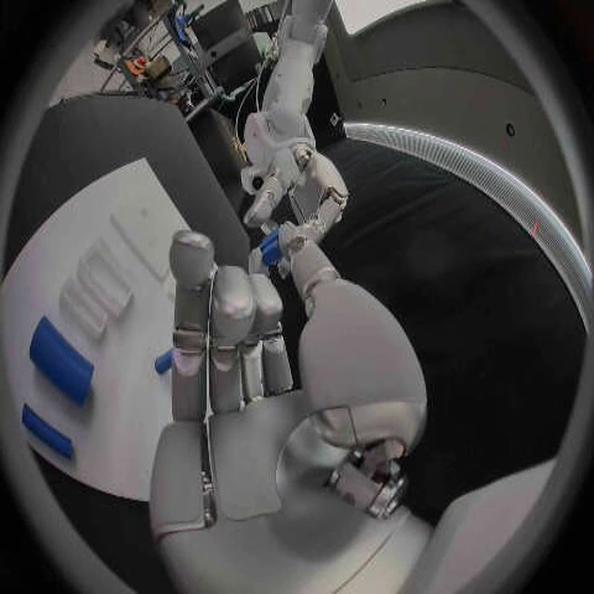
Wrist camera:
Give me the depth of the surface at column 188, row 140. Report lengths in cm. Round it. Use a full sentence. From the viewpoint of this photo, the surface at column 188, row 140 is 43 centimeters away.
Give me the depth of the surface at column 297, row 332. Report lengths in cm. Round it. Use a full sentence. From the viewpoint of this photo, the surface at column 297, row 332 is 90 centimeters away.
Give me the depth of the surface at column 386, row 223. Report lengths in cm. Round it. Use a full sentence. From the viewpoint of this photo, the surface at column 386, row 223 is 105 centimeters away.
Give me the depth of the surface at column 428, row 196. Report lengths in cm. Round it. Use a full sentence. From the viewpoint of this photo, the surface at column 428, row 196 is 100 centimeters away.
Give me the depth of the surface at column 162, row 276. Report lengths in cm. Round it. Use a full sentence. From the viewpoint of this photo, the surface at column 162, row 276 is 21 centimeters away.
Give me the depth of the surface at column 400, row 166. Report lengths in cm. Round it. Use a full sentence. From the viewpoint of this photo, the surface at column 400, row 166 is 135 centimeters away.
